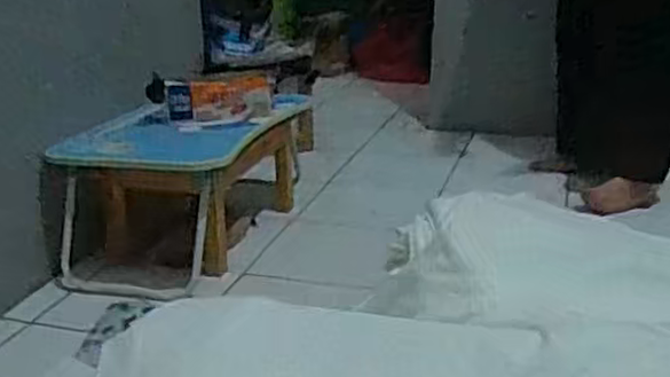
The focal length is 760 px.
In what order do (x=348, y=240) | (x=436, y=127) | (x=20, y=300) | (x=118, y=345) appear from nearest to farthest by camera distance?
(x=118, y=345) → (x=20, y=300) → (x=348, y=240) → (x=436, y=127)

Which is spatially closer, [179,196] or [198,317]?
[198,317]

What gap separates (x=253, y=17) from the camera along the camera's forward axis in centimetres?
233.4

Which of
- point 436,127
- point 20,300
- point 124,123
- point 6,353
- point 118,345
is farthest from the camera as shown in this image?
point 436,127

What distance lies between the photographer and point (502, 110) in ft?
8.02

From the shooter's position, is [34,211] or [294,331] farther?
[34,211]

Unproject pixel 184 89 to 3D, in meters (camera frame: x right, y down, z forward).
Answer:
(-0.335, -0.217, 1.696)

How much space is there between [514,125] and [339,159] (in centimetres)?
54.6

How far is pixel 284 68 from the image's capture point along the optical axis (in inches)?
97.75

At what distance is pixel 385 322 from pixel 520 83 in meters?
1.86

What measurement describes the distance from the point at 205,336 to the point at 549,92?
1.88 meters

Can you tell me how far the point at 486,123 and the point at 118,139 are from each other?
134.3 centimetres

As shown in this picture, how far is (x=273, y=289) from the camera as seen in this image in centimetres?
154.6

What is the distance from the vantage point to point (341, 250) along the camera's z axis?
5.672ft

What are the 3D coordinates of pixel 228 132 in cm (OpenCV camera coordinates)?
(-22.7, -11.7, 161.7)

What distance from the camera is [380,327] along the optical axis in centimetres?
58.4

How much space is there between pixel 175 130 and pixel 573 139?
1131mm

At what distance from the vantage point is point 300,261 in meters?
1.68

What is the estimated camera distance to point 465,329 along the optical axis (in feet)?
1.89

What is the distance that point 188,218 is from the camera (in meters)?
1.55

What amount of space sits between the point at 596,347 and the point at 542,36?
175.5 cm

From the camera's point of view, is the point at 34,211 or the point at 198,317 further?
the point at 34,211

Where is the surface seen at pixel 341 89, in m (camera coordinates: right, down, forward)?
(0.020, -0.364, 2.923)
